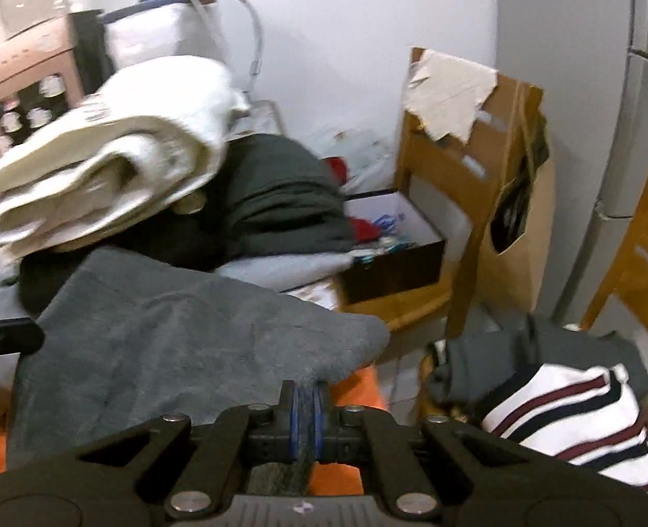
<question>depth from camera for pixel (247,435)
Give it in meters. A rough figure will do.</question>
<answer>Roughly 0.08 meters</answer>
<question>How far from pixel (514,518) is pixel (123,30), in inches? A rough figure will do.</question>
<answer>Roughly 26 inches</answer>
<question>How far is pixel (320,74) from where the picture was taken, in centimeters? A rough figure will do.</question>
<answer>Roughly 90 centimeters</answer>
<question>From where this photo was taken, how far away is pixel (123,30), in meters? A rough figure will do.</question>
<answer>Roughly 0.46 meters</answer>
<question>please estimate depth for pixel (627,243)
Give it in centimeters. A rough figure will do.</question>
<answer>Roughly 55 centimeters</answer>
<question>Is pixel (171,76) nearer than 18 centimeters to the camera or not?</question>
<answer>No</answer>
